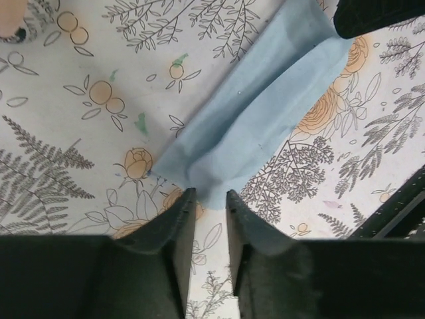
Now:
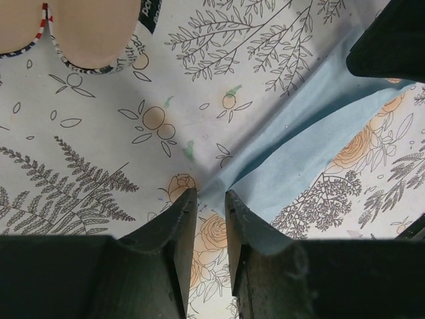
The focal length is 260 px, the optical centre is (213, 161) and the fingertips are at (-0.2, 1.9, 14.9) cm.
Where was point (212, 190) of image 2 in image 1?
[170, 163]
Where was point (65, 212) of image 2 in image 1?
[22, 191]
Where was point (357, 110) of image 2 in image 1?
[307, 70]
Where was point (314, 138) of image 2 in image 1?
[268, 104]
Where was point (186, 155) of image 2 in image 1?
[139, 128]
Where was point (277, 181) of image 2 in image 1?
[238, 152]
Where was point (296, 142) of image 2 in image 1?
[252, 109]
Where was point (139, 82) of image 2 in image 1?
[81, 57]
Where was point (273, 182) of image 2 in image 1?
[231, 151]
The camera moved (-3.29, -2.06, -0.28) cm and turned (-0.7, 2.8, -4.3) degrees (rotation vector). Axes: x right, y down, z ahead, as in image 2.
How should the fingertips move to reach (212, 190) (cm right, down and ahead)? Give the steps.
In image 1: (170, 163)
Lens distortion: small
Corrected for the turn = (170, 163) rotated by (0.7, -2.8, 4.3) degrees = (157, 156)
Parallax in x = 157 - 212 = -55 px
Pixels from centre = 157 - 213 = -56 px
Depth = (focal length * move right - pixels from centre * move ahead) / parallax = (260 * (-3.29) - (-56) * (-0.28)) / (-55) = (-855.4 - 15.68) / (-55) = -871.08 / (-55) = 15.8 cm
Right of the camera = (x - centre x) * depth / focal length = (212 - 213) * 15.8 / 260 = -0.1 cm
Down from the camera = (y - centre y) * depth / focal length = (190 - 161) * 15.8 / 260 = 1.8 cm
Offset = (right, down, depth) - fingertips = (-0.1, 1.8, 15.8) - (-0.2, 1.9, 14.9) = (0.1, -0.1, 0.9) cm
Would the fingertips close on that exact spot? maybe
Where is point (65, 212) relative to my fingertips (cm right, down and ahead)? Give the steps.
In image 1: (22, 191)
Lens distortion: small
Corrected for the turn = (22, 191) rotated by (0.7, -2.8, 4.3) degrees = (0, 173)
Parallax in x = 0 - 65 = -65 px
Pixels from centre = 0 - 213 = -213 px
Depth = (focal length * move right - pixels from centre * move ahead) / parallax = (260 * (-3.29) - (-213) * (-0.28)) / (-65) = (-855.4 - 59.64) / (-65) = -915.04 / (-65) = 14.1 cm
Right of the camera = (x - centre x) * depth / focal length = (65 - 213) * 14.1 / 260 = -8.0 cm
Down from the camera = (y - centre y) * depth / focal length = (212 - 161) * 14.1 / 260 = 2.8 cm
Offset = (right, down, depth) - fingertips = (-8.0, 2.8, 14.1) - (-0.2, 1.9, 14.9) = (-7.8, 0.9, -0.8) cm
Would the fingertips close on that exact spot? no
